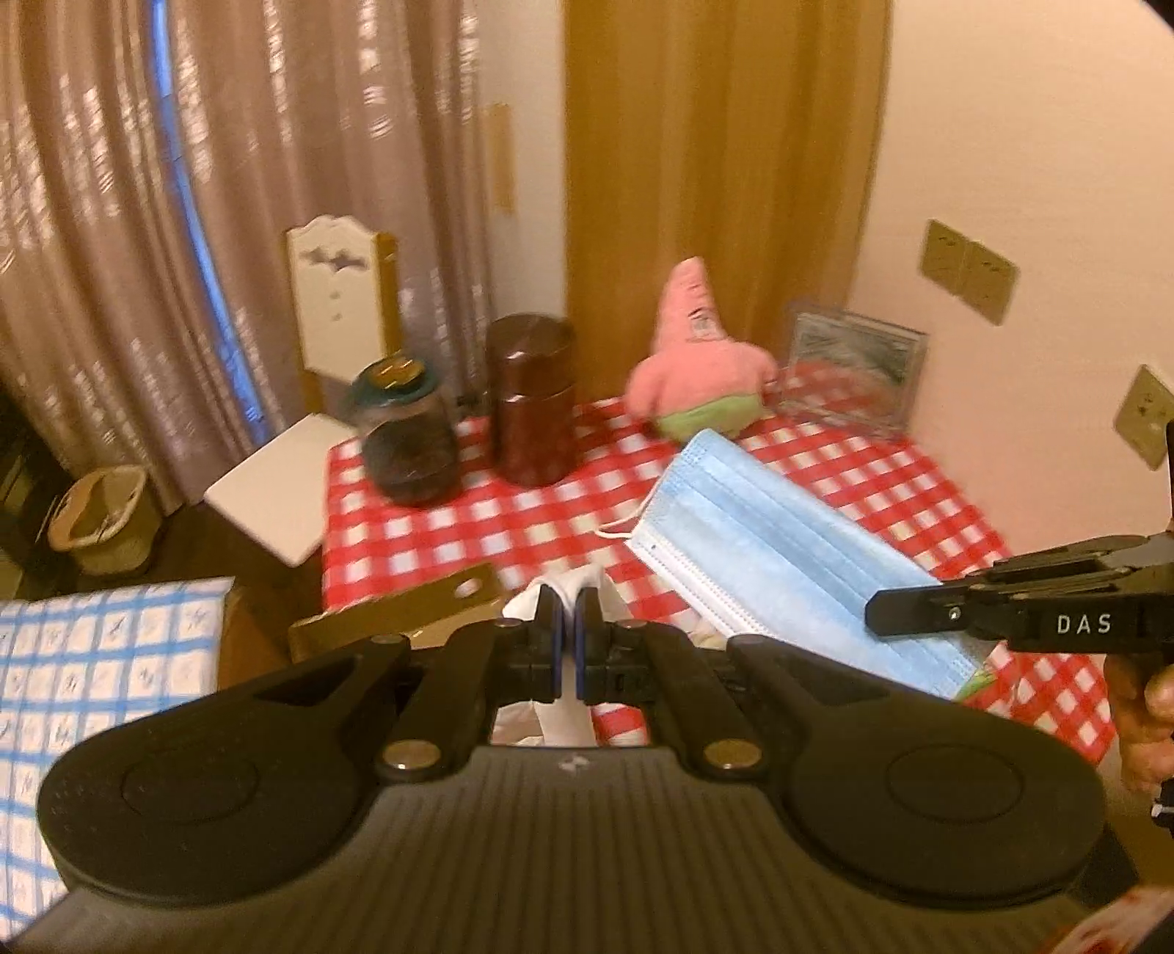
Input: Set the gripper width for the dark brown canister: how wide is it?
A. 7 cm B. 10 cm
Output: B
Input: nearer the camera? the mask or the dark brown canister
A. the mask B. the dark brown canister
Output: A
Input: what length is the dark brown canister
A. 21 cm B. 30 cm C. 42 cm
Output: A
